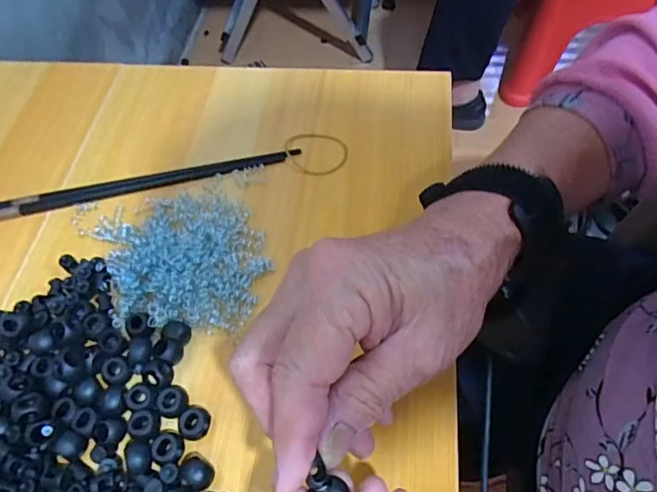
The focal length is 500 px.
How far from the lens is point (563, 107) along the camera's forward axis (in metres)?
0.276

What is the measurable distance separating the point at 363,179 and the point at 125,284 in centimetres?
18.3

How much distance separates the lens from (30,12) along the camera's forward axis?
770mm

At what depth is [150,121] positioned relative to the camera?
440mm

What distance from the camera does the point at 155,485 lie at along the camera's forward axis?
25.8 centimetres

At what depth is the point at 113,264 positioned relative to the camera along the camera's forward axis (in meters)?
0.336

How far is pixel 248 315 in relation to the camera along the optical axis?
12.61 inches

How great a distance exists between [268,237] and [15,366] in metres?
0.174

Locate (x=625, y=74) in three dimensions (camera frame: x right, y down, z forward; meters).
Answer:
(0.163, -0.094, 0.276)

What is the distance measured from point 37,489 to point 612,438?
31.3cm

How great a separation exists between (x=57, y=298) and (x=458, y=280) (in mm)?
262

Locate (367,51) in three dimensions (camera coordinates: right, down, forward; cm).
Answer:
(9.5, -47.3, 123.4)

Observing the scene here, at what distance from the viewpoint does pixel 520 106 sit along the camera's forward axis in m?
1.140

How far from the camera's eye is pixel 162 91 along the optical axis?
461 mm

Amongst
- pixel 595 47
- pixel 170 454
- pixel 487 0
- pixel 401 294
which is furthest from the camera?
pixel 487 0

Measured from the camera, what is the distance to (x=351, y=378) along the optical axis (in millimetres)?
203

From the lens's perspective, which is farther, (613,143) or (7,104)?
(7,104)

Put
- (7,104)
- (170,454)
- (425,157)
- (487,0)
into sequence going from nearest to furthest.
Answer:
1. (170,454)
2. (425,157)
3. (7,104)
4. (487,0)

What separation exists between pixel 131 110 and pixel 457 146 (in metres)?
0.804

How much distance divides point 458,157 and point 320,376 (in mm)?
985

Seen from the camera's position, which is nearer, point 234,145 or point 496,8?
point 234,145

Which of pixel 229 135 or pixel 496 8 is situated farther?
pixel 496 8

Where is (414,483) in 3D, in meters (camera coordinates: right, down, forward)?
(0.046, 0.127, 0.264)
